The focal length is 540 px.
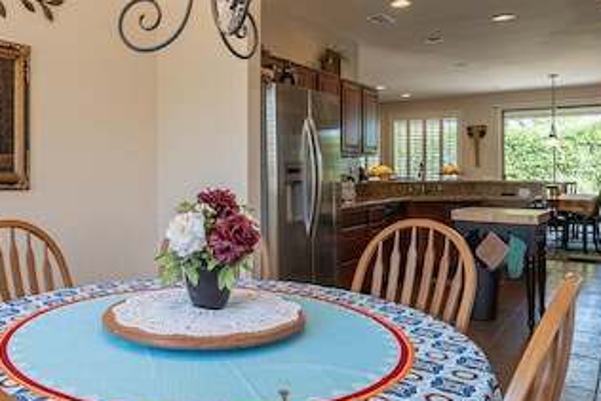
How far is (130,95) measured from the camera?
323cm

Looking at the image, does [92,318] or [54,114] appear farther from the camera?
[54,114]

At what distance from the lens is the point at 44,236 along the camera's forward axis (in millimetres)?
2088

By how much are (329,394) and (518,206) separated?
5.90 meters

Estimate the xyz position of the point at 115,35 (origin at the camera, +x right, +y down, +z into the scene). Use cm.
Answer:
(-112, -100, 308)

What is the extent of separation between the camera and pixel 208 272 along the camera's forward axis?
1466 millimetres

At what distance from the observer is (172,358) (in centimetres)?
122

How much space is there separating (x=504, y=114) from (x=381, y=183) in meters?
5.52

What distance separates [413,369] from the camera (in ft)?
4.01

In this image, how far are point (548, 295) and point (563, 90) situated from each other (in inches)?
226

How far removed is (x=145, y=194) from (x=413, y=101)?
8.84 m

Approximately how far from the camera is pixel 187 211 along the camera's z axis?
1.44 meters

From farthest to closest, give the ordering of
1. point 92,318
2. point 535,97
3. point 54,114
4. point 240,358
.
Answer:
point 535,97 > point 54,114 > point 92,318 > point 240,358

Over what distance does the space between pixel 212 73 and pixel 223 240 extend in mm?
2117

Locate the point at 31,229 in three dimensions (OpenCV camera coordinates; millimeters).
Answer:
(-1082, 114, 2058)

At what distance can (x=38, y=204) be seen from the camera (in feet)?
8.80

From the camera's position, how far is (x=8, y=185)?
8.22 ft

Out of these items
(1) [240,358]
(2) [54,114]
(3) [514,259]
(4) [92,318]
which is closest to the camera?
(1) [240,358]

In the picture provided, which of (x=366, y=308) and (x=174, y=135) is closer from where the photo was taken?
(x=366, y=308)

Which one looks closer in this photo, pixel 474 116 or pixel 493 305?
pixel 493 305

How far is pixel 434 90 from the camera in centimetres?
996

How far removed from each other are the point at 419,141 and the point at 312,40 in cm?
647

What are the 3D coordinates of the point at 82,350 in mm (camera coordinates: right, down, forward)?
(-514, 350, 1239)
